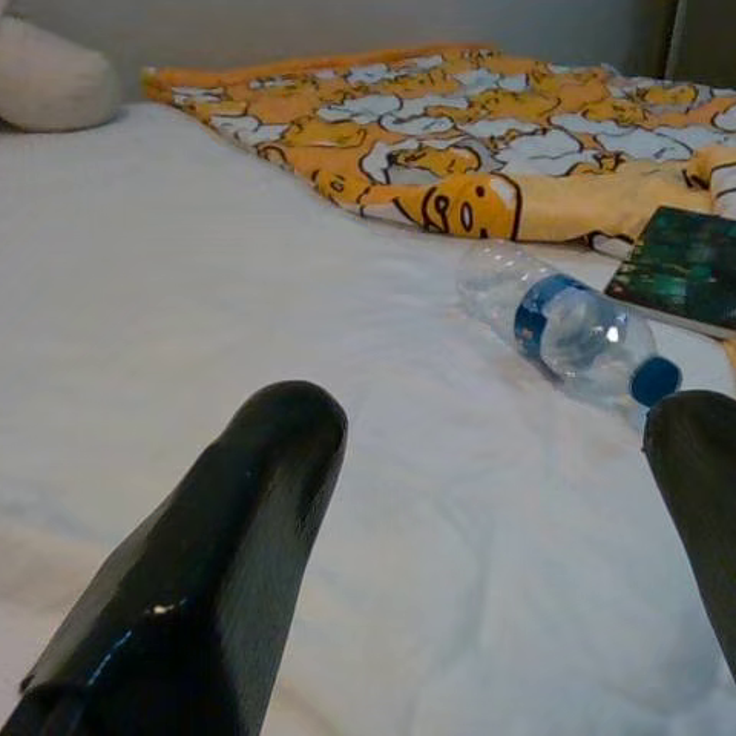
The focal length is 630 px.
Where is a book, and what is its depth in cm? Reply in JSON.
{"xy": [712, 275], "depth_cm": 51.7}
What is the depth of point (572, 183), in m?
0.63
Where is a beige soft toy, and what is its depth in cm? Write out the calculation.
Position in the image: (45, 83)
Opposite edges: (0, 117), (49, 32)
Apparent span = sqrt((49 - 0)**2 + (117 - 32)**2) = 98 px
True span ~ 14.5 cm
Distance from the camera = focal length * true span / apparent span = 630 * 14.5 / 98 = 93.2 cm
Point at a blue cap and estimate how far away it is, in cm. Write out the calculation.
Position in the image: (653, 379)
Opposite edges: (635, 399), (672, 362)
Apparent span = sqrt((672 - 635)**2 + (399 - 362)**2) = 52 px
True span ~ 3.1 cm
Distance from the camera = focal length * true span / apparent span = 630 * 3.1 / 52 = 37.6 cm
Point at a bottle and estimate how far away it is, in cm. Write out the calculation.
Position in the image: (566, 325)
Opposite edges: (542, 363), (593, 288)
Apparent span = sqrt((593 - 542)**2 + (363 - 288)**2) = 91 px
True span ~ 6.2 cm
Distance from the camera = focal length * true span / apparent span = 630 * 6.2 / 91 = 42.9 cm
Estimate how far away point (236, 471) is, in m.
0.07
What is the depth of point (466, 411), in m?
0.42
